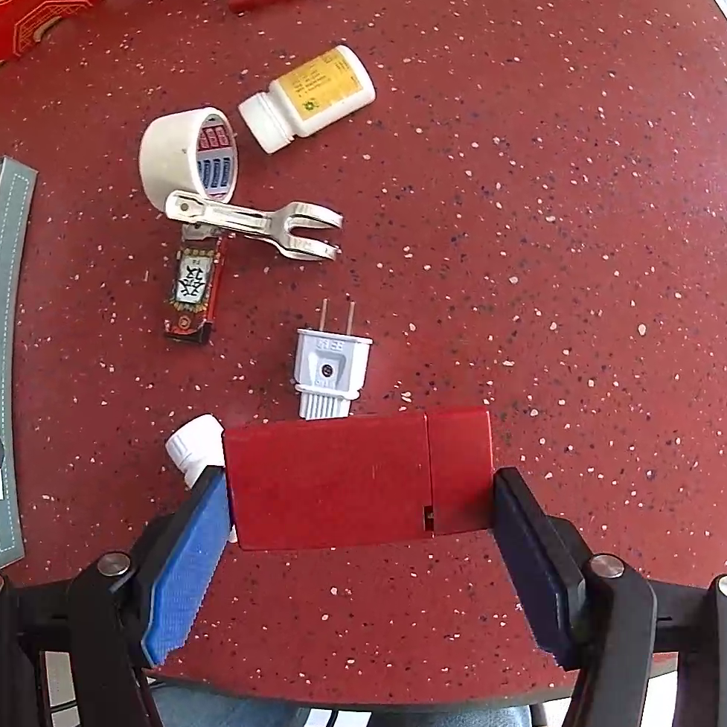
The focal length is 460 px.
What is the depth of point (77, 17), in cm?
26.6
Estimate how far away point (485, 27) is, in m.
0.214
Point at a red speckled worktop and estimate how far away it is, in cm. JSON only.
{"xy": [580, 217], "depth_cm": 20.4}
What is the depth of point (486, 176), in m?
0.212
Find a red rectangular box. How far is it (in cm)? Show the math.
Location: (361, 478)
Endpoints: (231, 490), (496, 470)
Size in pixels = √((496 − 231)² + (490 − 470)²) = 266 px
Physical size ≈ 6.6 cm
Distance = focal length × physical size / size in pixels = 460 × 6.6 / 266 = 11.4 cm
